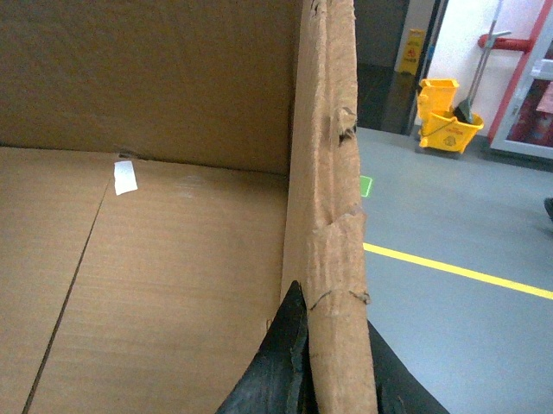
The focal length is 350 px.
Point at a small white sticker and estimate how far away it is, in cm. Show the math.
Position in the image: (124, 177)
Endpoints: (114, 178), (135, 175)
Apparent size = sqrt((135 - 114)**2 + (178 - 175)**2) = 21 px
Real size ~ 1.7 cm
Depth = focal length * real size / apparent size = 350 * 1.7 / 21 = 28.3 cm
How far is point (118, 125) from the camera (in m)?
0.257
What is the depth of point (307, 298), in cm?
7.5
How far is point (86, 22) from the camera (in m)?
0.175
